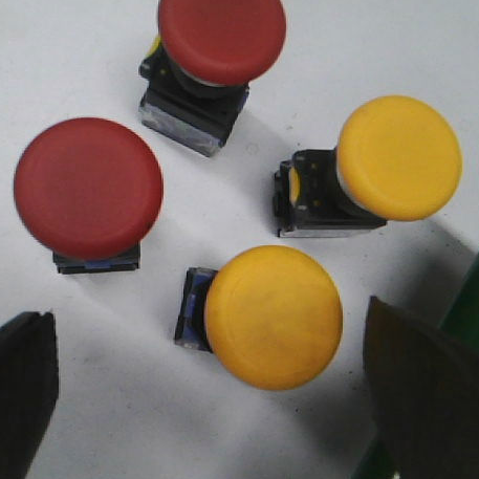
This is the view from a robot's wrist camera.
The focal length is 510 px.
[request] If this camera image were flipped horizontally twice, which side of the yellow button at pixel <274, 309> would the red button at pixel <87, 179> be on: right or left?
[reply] left
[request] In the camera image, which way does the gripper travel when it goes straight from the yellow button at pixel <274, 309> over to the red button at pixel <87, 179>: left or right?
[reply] left
